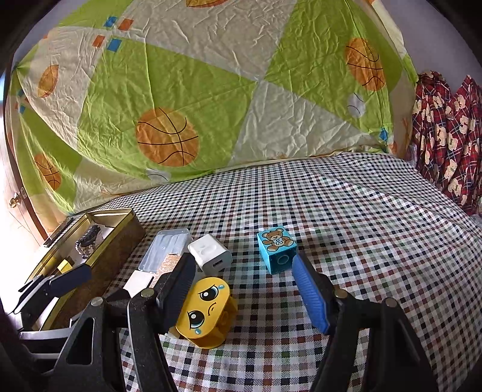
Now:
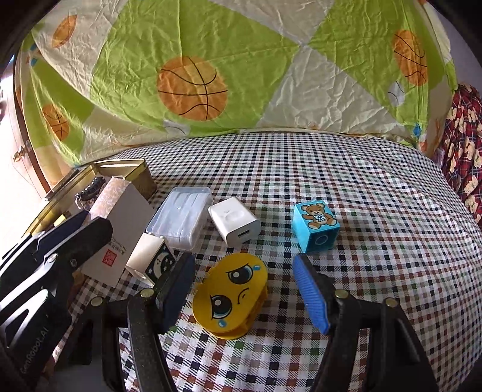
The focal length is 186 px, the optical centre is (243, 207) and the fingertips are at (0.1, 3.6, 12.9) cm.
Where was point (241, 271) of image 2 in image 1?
[209, 291]
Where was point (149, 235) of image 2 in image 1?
[141, 272]
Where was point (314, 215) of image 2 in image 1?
[273, 239]
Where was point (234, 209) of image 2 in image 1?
[208, 244]
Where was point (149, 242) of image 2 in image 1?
[140, 277]
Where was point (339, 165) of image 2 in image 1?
[306, 189]
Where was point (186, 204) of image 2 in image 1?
[169, 244]
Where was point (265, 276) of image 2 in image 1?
[228, 292]
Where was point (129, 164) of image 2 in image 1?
[119, 212]
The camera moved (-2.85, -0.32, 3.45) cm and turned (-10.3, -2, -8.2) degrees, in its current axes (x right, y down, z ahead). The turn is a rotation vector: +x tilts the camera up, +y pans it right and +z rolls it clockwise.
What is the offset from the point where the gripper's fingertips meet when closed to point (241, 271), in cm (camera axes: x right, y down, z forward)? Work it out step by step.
In image 1: (209, 291)
Lens distortion: too large to triangulate
Depth: about 12.3 cm
Right of the camera: about -0.1 cm
Down from the camera: about 4.4 cm
From the fingertips = (right, down, depth) - fingertips = (-0.1, 4.4, 12.3) - (0.1, 3.6, 12.9) = (-0.2, 0.8, -0.6) cm
Between the fingers? yes
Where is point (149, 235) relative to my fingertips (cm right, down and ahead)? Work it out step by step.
In image 1: (141, 272)
Lens distortion: too large to triangulate
Depth: about 15.6 cm
Right of the camera: about -8.7 cm
Down from the camera: about 2.6 cm
From the fingertips = (right, down, depth) - fingertips = (-8.7, 2.6, 15.6) - (0.1, 3.6, 12.9) = (-8.8, -1.0, 2.7) cm
Between the fingers? no
